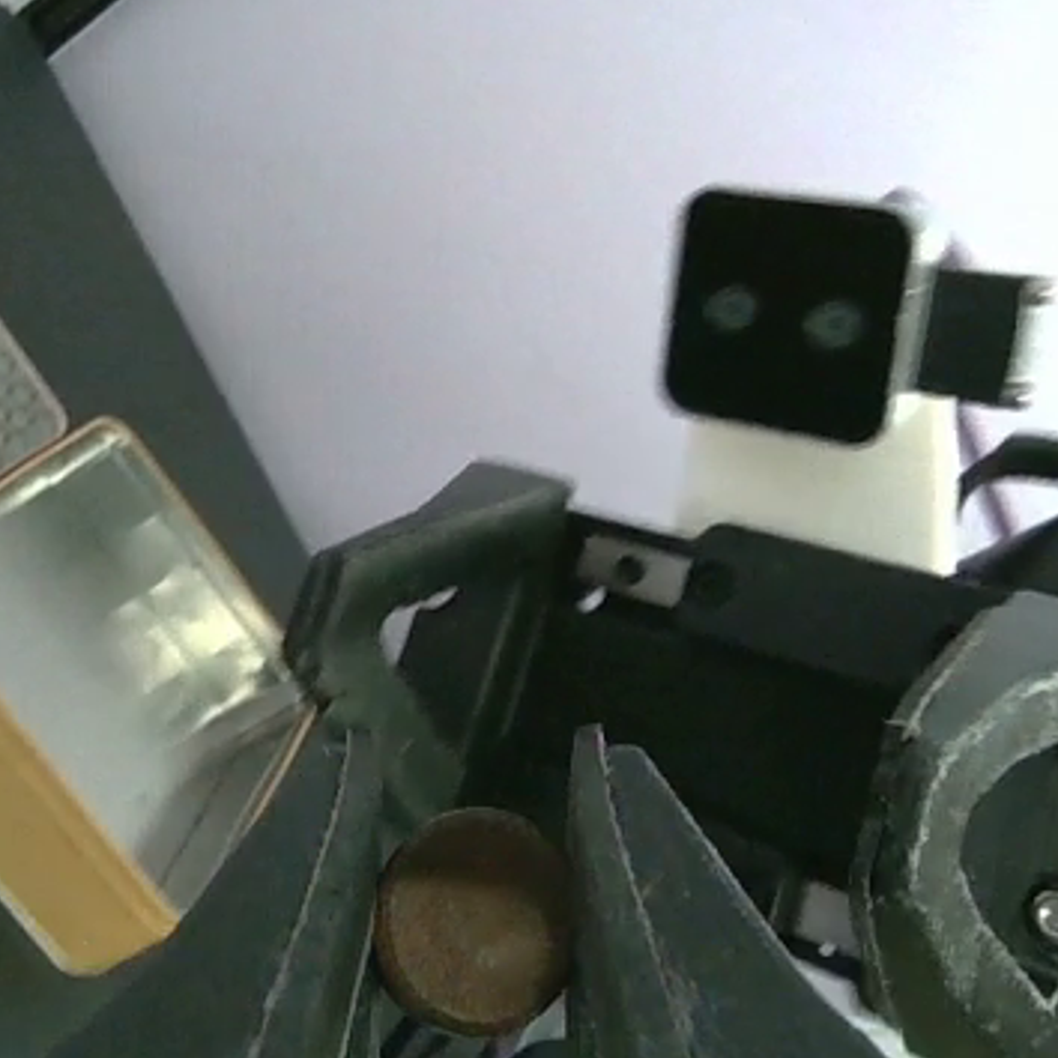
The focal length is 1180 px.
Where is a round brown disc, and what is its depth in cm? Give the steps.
Pixel: (476, 889)
Edges: (472, 808), (472, 1035)
Apparent size = 1035 − 808 = 227 px
Real size ≈ 1.5 cm
Depth = focal length × real size / apparent size = 1180 × 1.5 / 227 = 7.8 cm
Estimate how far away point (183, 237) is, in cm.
88.4
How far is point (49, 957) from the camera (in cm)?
44.7
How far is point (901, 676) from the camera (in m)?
0.18
